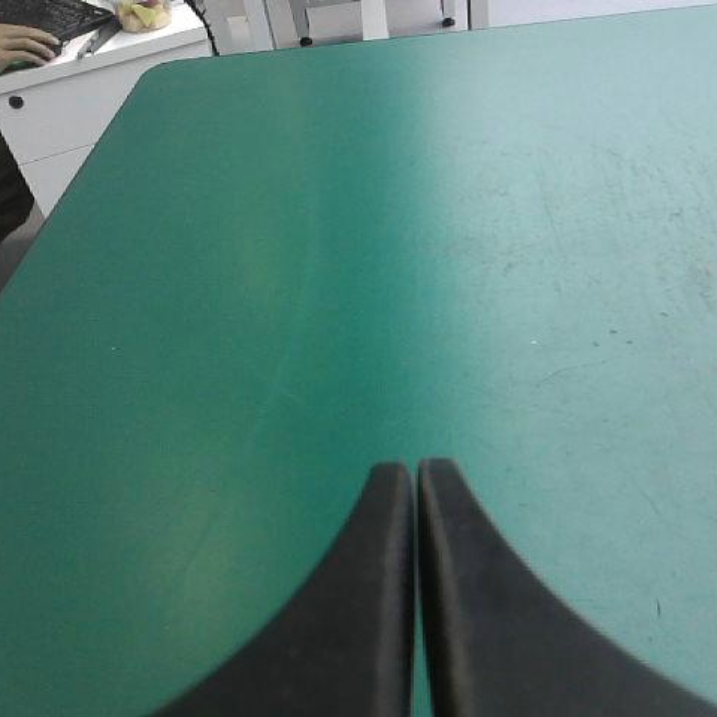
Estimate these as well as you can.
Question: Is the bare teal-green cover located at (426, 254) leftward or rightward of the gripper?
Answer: Right

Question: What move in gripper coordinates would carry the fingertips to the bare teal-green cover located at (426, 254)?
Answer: Right 14 mm, then down 45 mm, then forward 320 mm

